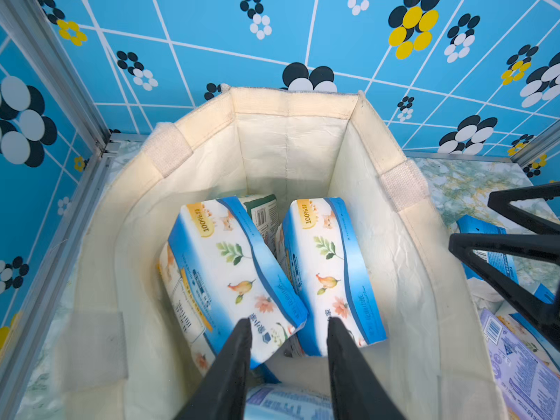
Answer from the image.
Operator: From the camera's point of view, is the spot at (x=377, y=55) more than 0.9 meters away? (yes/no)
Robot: no
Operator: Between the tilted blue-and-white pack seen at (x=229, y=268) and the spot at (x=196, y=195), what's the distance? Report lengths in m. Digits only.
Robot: 0.107
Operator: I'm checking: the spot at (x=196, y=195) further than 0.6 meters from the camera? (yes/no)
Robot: no
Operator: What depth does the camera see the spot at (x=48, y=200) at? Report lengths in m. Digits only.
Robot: 0.431
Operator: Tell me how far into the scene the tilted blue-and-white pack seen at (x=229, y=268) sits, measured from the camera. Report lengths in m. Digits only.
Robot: 0.197
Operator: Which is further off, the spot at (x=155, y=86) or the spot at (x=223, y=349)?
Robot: spot at (x=155, y=86)
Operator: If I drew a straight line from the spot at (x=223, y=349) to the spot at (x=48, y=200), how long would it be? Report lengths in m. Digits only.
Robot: 0.536
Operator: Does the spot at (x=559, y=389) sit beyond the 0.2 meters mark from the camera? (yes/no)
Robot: yes
